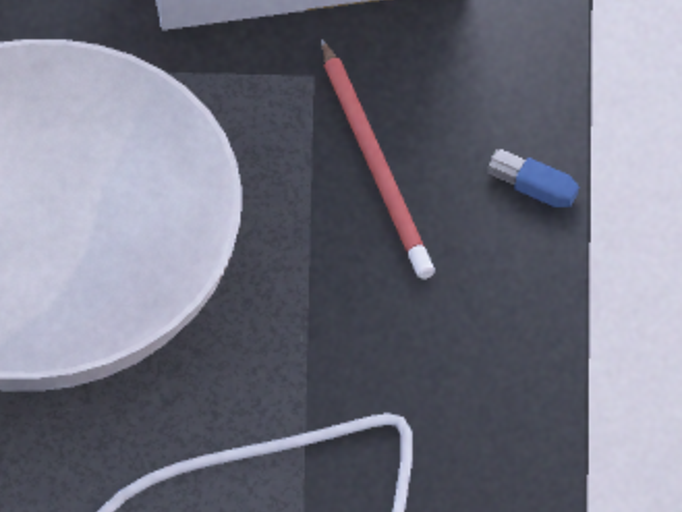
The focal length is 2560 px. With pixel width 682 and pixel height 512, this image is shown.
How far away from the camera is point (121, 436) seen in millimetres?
1143

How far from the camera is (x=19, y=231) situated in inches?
47.26

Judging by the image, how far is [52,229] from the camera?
1.20 metres

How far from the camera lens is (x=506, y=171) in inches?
48.11
